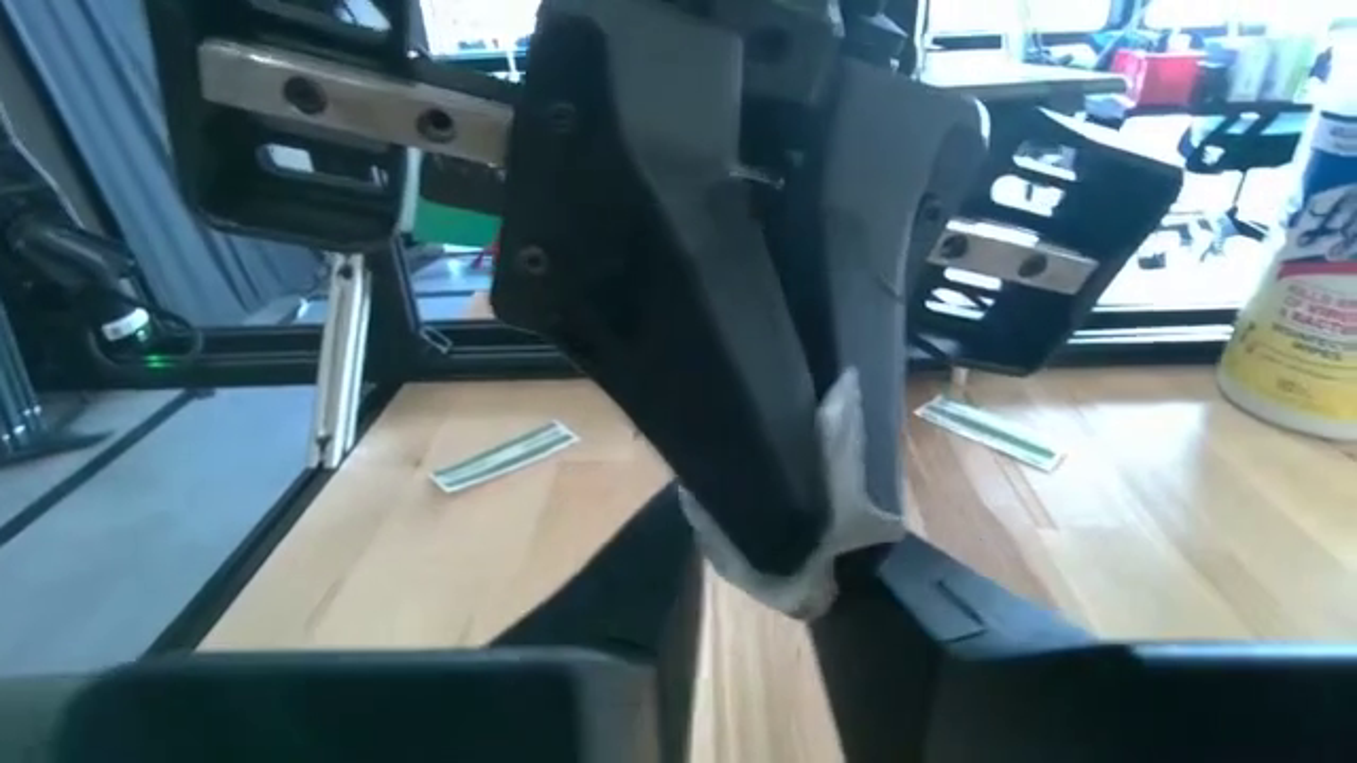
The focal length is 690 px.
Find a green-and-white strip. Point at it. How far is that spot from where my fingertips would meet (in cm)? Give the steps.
Where the fingertips would meet: at (759, 500), depth ≈ 10.9 cm
Green-and-white strip: at (548, 437), depth ≈ 45.0 cm
Ahead = object depth - fingertip depth = 45.0 - 10.9 = 34.1 cm
Right of the fingertips ≈ -10.5 cm
Down from the fingertips ≈ 1.7 cm
Total distance = √(ahead² + right² + down²) = √(34.1² + (-10.5)² + 1.7²) = 35.7 cm
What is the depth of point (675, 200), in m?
0.089
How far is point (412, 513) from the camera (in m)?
0.387
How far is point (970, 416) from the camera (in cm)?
45.0
